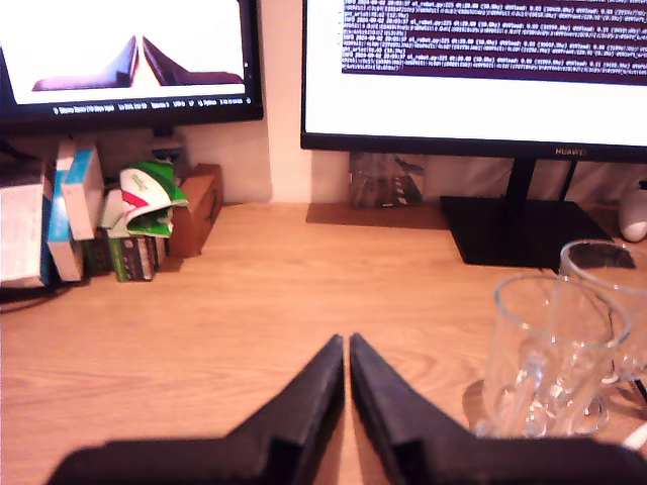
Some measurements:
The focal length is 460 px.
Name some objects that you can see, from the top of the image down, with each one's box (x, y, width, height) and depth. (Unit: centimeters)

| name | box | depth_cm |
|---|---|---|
| black computer monitor | [301, 0, 346, 269] | 44.1 |
| black computer monitor | [0, 0, 263, 135] | 41.2 |
| blue white box | [48, 142, 35, 140] | 38.7 |
| blue white box | [62, 148, 42, 92] | 37.9 |
| green white snack wrapper | [120, 160, 68, 77] | 43.1 |
| blue white box | [0, 160, 54, 128] | 42.9 |
| brown wooden box | [169, 164, 54, 94] | 45.8 |
| clear glass mug | [560, 239, 87, 144] | 28.2 |
| clear glass mug | [476, 275, 154, 163] | 20.3 |

